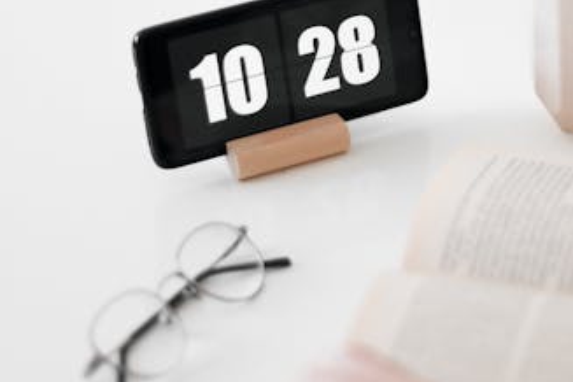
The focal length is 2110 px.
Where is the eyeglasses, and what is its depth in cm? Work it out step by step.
Pixel: (155, 314)
Endpoints: (86, 375), (251, 240)
Span in the image = √((251 − 86)² + (375 − 240)²) = 213 px
Physical span ≈ 10.2 cm
Depth = focal length × physical span ÷ span in the image = 2110 × 10.2 ÷ 213 = 101.0 cm
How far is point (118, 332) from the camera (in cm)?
100.0
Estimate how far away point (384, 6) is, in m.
1.117
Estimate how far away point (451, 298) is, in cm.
95.8
